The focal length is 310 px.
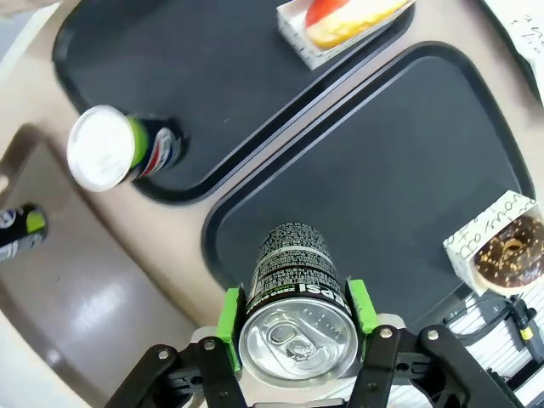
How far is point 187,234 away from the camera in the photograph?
0.30 metres

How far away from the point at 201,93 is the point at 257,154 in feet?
0.26

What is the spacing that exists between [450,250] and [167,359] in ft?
0.96

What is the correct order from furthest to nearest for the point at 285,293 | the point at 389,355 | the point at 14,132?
the point at 14,132, the point at 285,293, the point at 389,355

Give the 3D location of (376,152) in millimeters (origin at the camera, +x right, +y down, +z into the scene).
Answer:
(99, -53, 279)

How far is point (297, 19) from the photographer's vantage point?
207 mm

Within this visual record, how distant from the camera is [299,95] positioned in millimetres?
269

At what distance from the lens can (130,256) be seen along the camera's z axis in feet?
1.02

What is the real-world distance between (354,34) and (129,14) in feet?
0.74

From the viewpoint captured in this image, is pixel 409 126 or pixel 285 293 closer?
pixel 285 293

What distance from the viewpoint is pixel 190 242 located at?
0.31 m

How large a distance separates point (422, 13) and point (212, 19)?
21.1cm

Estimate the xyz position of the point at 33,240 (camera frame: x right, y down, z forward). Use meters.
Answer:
(-0.277, 0.038, 0.280)

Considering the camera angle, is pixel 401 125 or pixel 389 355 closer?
pixel 389 355

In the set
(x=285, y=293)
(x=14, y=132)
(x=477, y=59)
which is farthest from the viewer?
(x=14, y=132)

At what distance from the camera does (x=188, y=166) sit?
0.938 feet

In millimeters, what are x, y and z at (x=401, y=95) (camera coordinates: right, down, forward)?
(125, -108, 265)

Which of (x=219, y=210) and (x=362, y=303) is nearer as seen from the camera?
(x=362, y=303)

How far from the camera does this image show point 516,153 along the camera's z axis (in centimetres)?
26.6

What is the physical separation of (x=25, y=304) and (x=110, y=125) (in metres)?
0.38

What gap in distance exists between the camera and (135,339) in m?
0.34

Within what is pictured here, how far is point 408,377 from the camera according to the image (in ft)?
0.31

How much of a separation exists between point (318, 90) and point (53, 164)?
299 mm
